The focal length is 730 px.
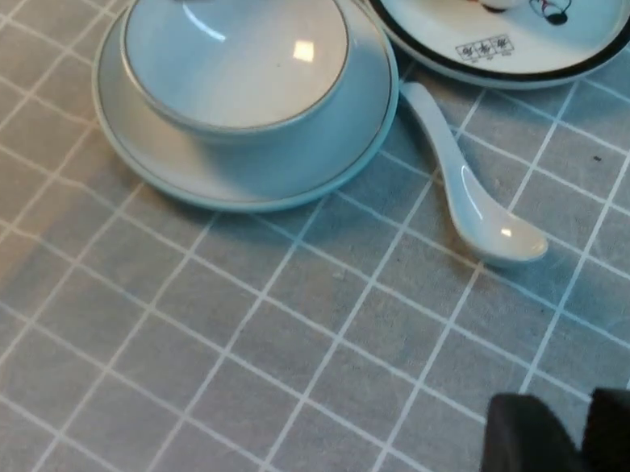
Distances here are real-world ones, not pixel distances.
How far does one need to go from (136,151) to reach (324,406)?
181 millimetres

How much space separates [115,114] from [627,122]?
1.040 ft

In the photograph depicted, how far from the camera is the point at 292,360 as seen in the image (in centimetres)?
38.7

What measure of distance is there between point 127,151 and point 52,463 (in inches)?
6.85

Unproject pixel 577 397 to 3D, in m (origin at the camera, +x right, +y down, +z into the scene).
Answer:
(0.139, 0.086, 0.389)

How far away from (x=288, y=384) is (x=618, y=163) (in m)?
0.246

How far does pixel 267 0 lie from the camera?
1.385 feet

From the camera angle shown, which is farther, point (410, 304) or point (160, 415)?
point (410, 304)

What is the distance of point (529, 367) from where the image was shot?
0.395 m

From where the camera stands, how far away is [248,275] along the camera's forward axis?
40.7 centimetres

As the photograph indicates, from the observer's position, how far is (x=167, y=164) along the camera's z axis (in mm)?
420

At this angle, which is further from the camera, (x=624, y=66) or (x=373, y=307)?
(x=624, y=66)

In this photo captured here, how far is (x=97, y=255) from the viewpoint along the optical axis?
407 millimetres

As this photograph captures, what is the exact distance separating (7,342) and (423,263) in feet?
0.756

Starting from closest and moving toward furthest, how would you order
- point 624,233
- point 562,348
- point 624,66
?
point 562,348 < point 624,233 < point 624,66

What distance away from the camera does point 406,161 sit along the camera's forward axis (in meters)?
0.447

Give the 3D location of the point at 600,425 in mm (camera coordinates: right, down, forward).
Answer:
(37, 25, 97)

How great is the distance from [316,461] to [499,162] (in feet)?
0.697

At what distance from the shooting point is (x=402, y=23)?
1.578 feet

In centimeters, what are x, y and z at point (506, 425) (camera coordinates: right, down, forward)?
(2.6, 2.6, 10.1)

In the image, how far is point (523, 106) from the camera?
0.471m

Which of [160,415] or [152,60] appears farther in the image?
[152,60]

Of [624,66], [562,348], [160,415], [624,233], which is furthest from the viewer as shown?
[624,66]
